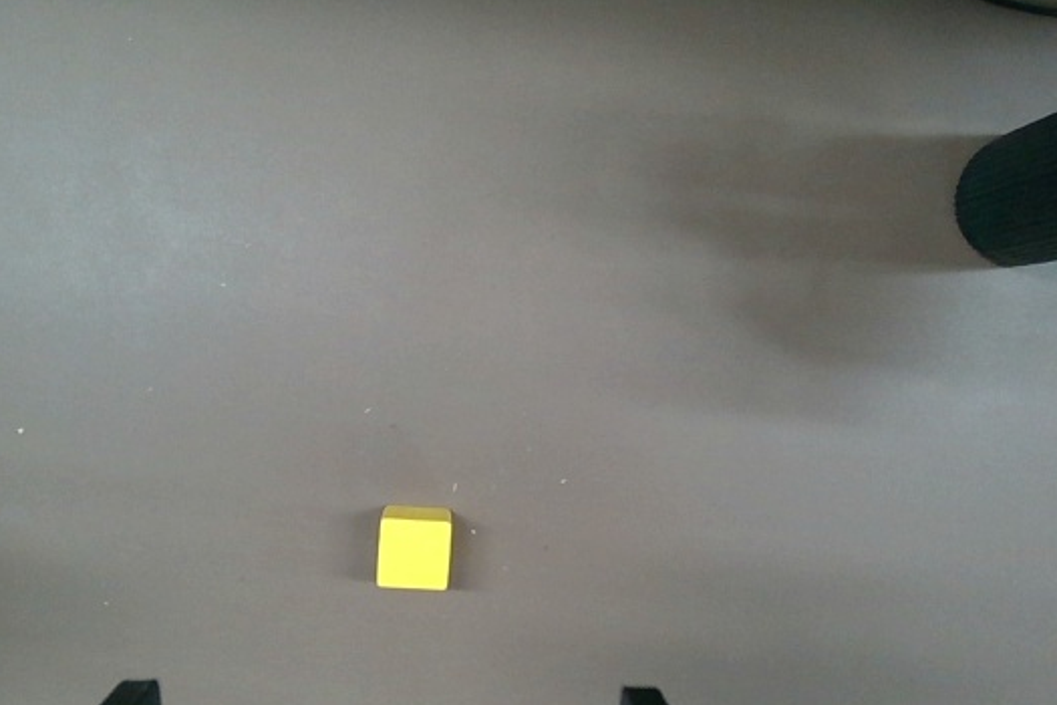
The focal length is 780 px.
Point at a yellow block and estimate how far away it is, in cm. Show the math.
Position in the image: (415, 534)
Opposite edges: (378, 546), (450, 550)
Apparent size = √((450 - 378)² + (550 - 546)²) = 72 px
True size ≈ 5.0 cm
Distance = focal length × true size / apparent size = 780 × 5.0 / 72 = 54.2 cm
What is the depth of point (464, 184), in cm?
57.4
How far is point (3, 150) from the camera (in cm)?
57.8
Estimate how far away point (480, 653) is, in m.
0.60
